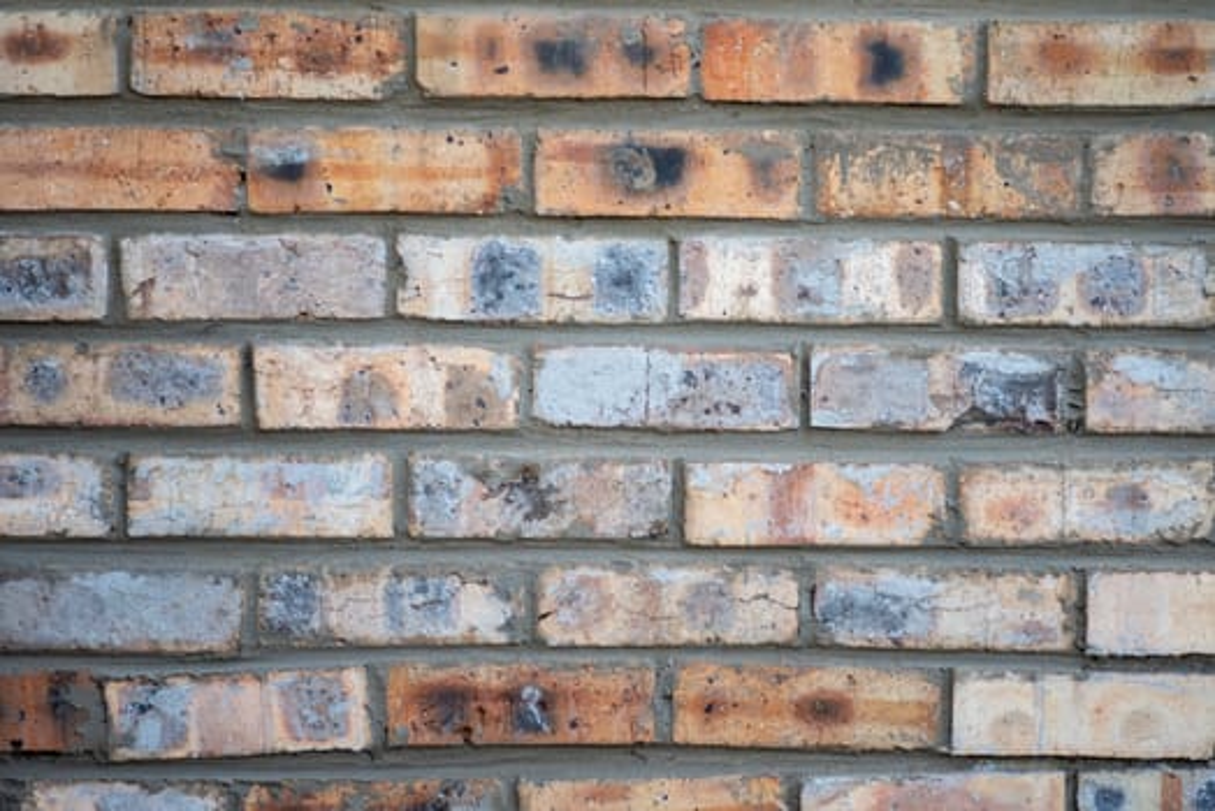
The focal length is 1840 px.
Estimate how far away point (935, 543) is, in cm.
151.6
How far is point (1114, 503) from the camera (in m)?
1.513
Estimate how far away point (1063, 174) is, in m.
1.512
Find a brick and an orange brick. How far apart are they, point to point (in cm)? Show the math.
Brick: at (838, 61), depth ≈ 150.6 cm
Orange brick: at (808, 707), depth ≈ 152.1 cm
Gap across the image ≈ 53.1 cm
Depth gap = 152.1 - 150.6 = 1.5 cm
Straight-line distance = sqrt(gap across the image^2 + depth gap^2) = sqrt(53.1^2 + 1.5^2) = 53.1 cm
